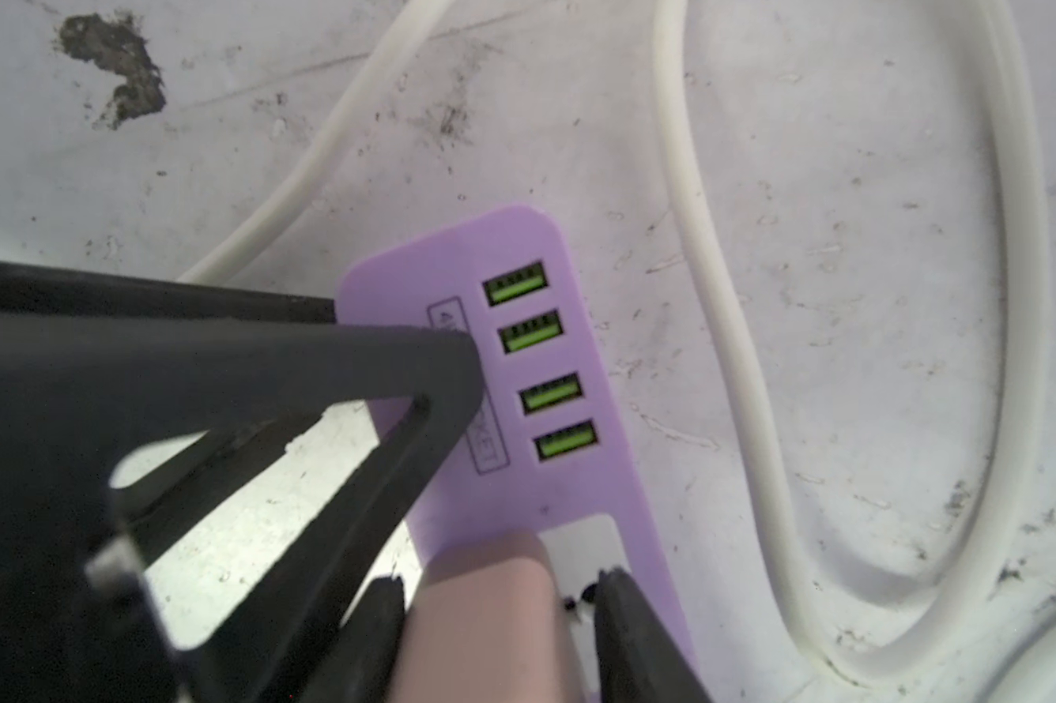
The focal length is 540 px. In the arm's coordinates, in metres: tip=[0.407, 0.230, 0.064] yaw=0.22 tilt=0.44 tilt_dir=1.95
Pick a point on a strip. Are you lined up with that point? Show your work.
Strip: at (534, 487)
Spot straight below the gripper: (488, 602)
Error right in the picture ≈ 0.008 m
Error up in the picture ≈ 0.015 m
Picture right, in the arm's axes = (cos(yaw), sin(yaw)) = (cos(0.22), sin(0.22)) = (0.976, 0.218)
Picture up, in the arm's axes = (-sin(yaw), cos(yaw)) = (-0.218, 0.976)
Move = error right · picture right + error up · picture up = 0.008 · (0.976, 0.218) + 0.015 · (-0.218, 0.976) = (0.005, 0.016) m
Target = tip + move = (0.407, 0.230) + (0.005, 0.016) = (0.412, 0.246) m
Length of the move = √(0.005² + 0.016²) = 0.017 m
Lined up (within 0.02 m)? 0.017 < 0.02, so yes
